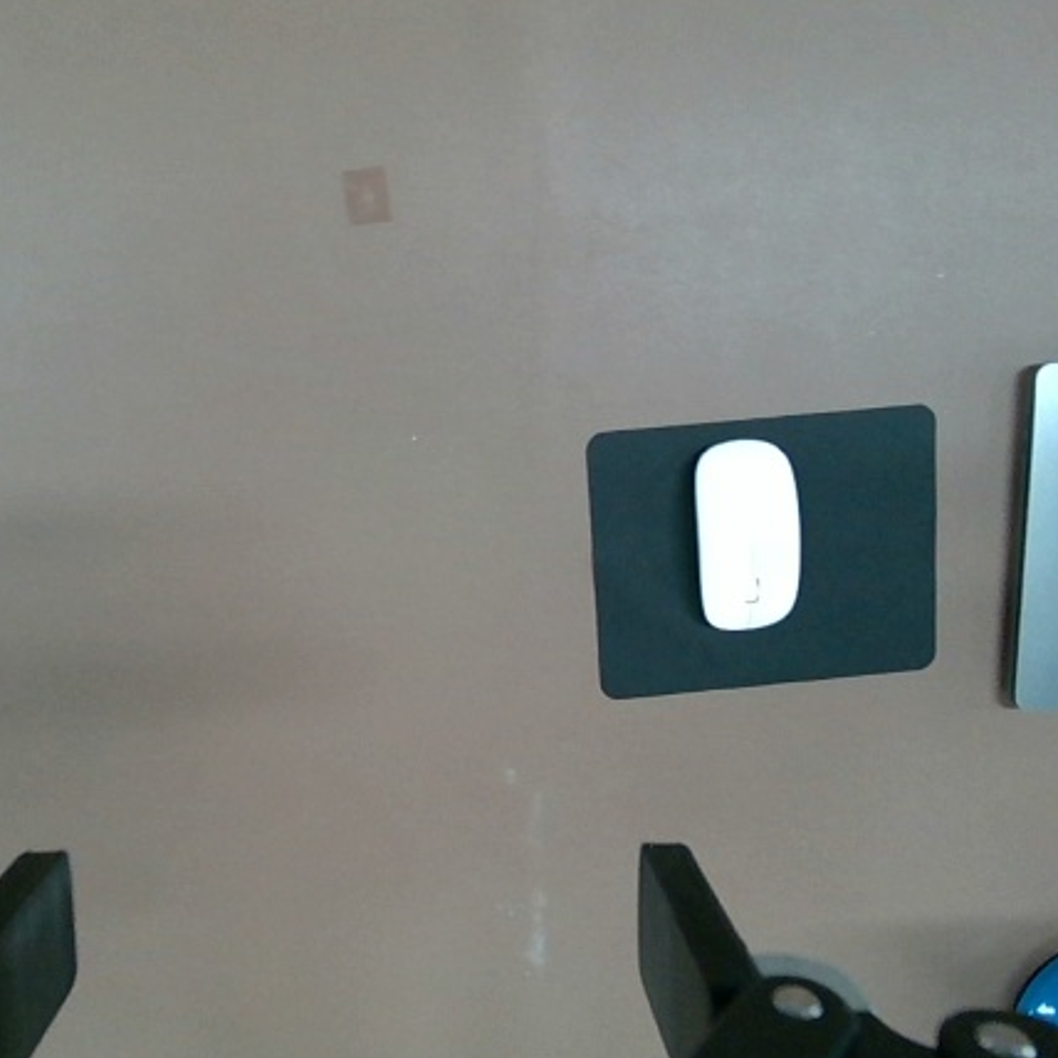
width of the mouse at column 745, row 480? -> About 5.9 centimeters
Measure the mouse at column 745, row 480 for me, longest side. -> About 11.2 centimeters
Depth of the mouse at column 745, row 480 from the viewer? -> About 54.7 centimeters
